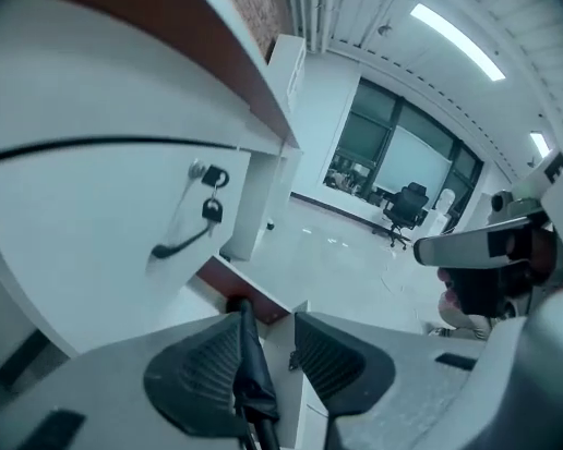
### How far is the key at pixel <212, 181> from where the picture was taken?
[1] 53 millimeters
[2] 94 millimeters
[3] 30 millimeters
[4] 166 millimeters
4

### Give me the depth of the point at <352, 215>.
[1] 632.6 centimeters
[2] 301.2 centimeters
2

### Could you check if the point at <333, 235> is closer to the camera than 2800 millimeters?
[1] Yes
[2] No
1

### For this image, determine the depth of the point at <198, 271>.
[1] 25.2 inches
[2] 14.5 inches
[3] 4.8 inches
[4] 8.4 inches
2

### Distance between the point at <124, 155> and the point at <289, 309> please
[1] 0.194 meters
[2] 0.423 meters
2

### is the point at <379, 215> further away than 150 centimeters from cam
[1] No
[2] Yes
2

